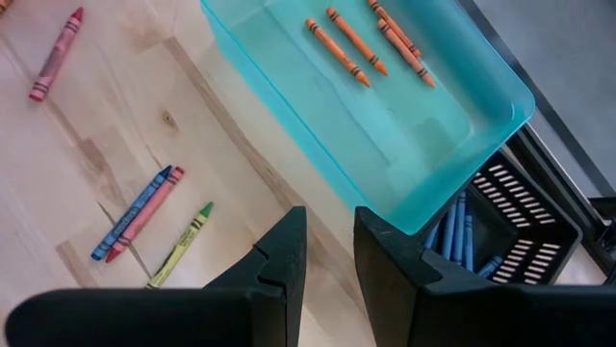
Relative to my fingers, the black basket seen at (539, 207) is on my right.
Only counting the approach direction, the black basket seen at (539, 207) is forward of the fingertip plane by 6.2 inches.
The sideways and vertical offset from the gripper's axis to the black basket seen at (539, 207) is 7.9 inches to the right and 2.9 inches down.
